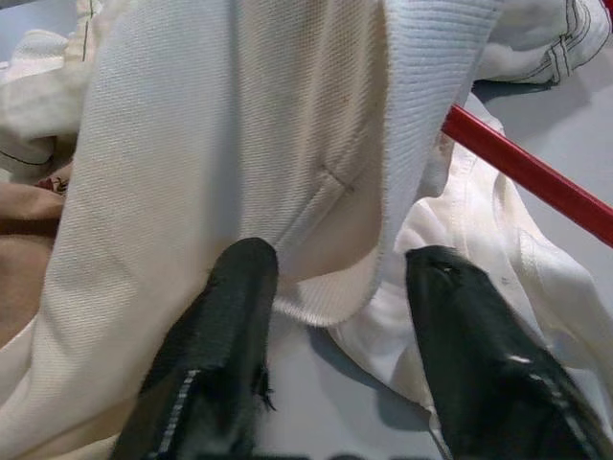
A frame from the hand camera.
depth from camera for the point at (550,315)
Roughly 159 mm.

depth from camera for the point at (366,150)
Roughly 88 mm.

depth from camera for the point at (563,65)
Roughly 288 mm.

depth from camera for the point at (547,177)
Roughly 97 mm.

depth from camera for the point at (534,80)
Roughly 303 mm.

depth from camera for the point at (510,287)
Roughly 162 mm.

